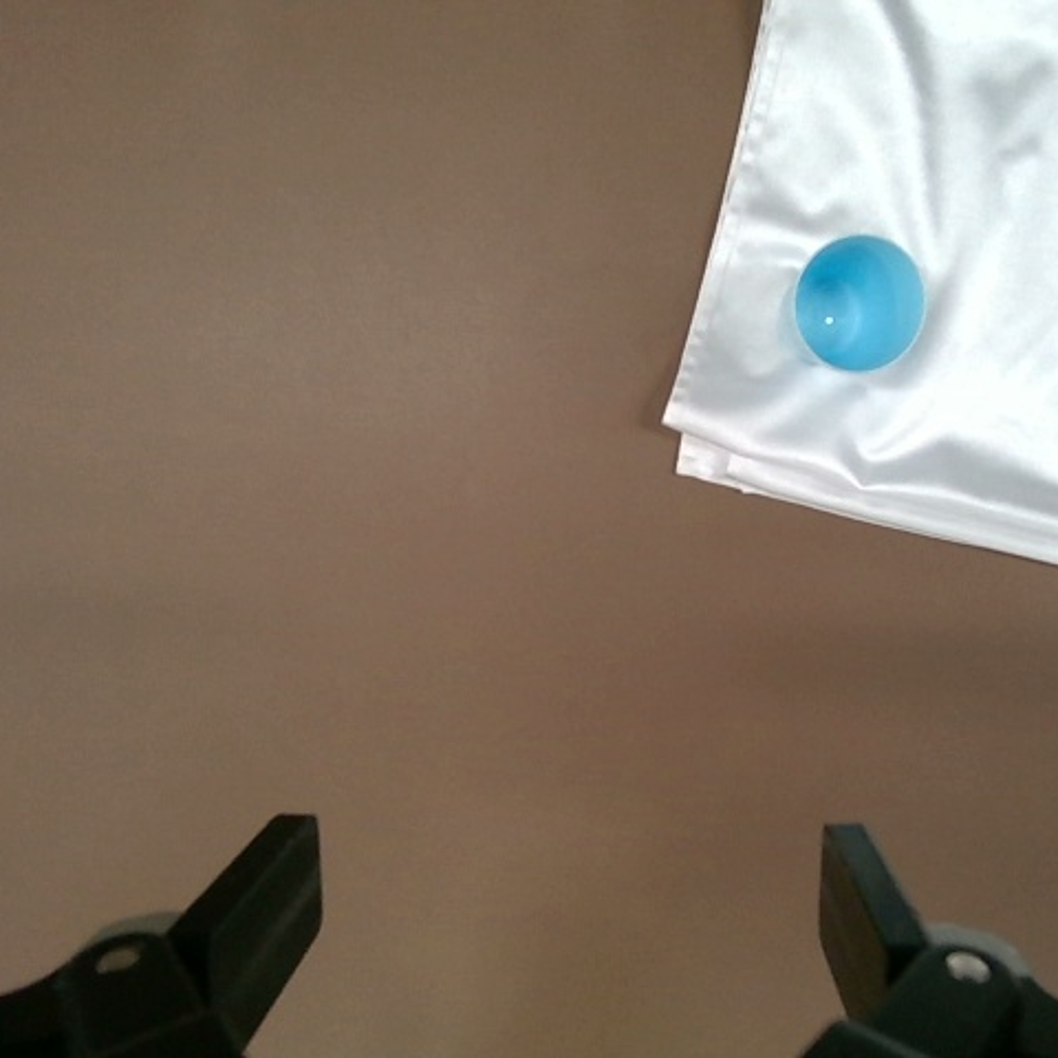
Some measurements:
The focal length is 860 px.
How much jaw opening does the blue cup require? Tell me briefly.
About 74 mm.
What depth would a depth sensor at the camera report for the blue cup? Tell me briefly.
493 mm, roughly.
